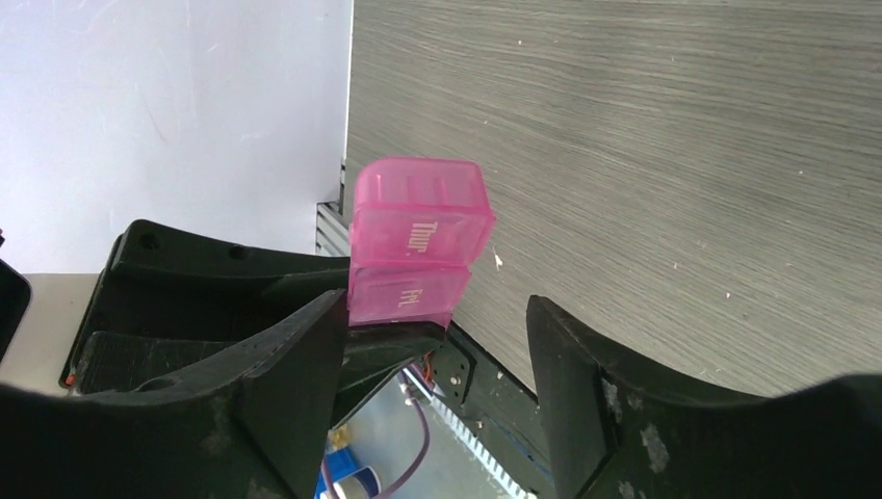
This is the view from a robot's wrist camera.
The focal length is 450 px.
Question: open gripper how much for the pink box at (423,218)? (Unit: millimetres) Answer in JSON.
Answer: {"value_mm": 38}

Question: What's the distance from my viewpoint to the pink box at (423,218)? (Unit: millimetres) Answer in JSON.
Answer: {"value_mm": 124}

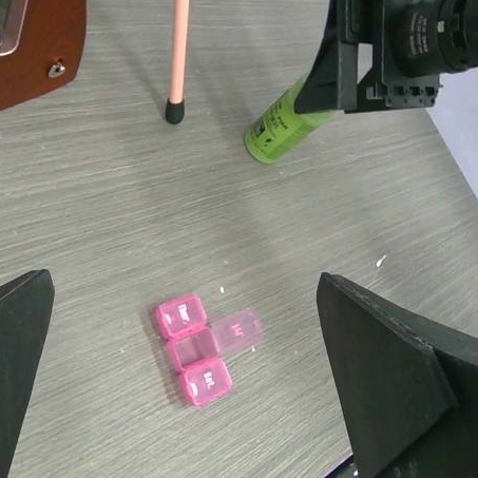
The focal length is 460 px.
Question: What's the distance from my viewpoint to the pink box at (206,382)? (Unit: millimetres) Answer in JSON.
Answer: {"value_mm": 367}

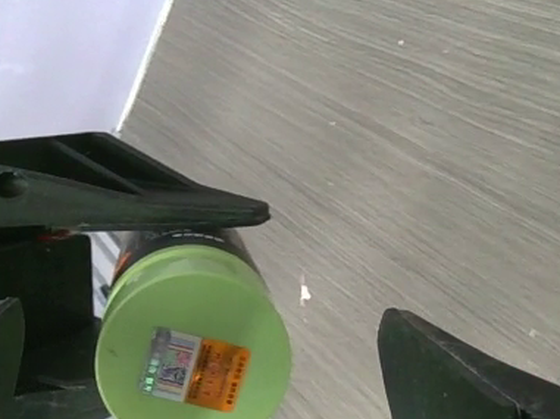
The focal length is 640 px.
Question: What's the distance from my viewpoint to the label at (197,366)? (Unit: millimetres) Answer in JSON.
Answer: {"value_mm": 160}

